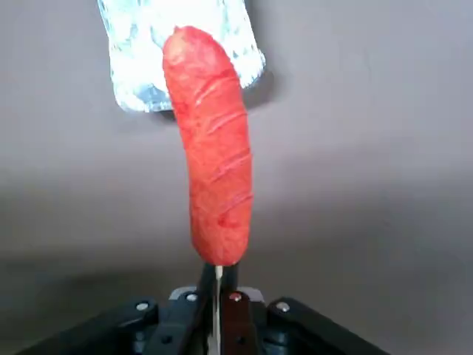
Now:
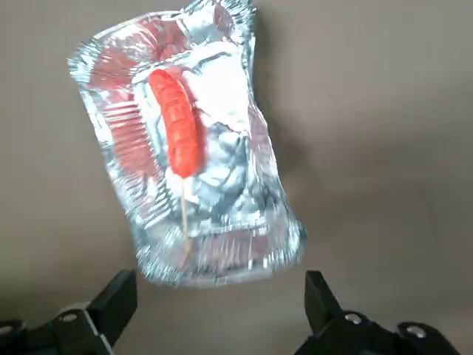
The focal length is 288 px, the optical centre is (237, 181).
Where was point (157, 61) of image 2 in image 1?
out of view
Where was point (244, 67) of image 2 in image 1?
out of view
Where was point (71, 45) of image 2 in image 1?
out of view
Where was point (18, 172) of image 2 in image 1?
[11, 36]
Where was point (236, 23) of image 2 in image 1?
out of view
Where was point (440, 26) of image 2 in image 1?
out of view
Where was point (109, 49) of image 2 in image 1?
out of view
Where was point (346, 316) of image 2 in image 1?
on the gripper
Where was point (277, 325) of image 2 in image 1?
hidden
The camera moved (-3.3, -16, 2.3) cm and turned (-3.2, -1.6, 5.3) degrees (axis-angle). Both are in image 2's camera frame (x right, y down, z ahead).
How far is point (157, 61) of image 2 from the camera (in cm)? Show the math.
Same point in image 1: out of view, so can't triangulate
Depth ≈ 25.0 cm
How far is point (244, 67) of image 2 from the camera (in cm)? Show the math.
Same point in image 1: out of view, so can't triangulate
Depth ≈ 21.5 cm
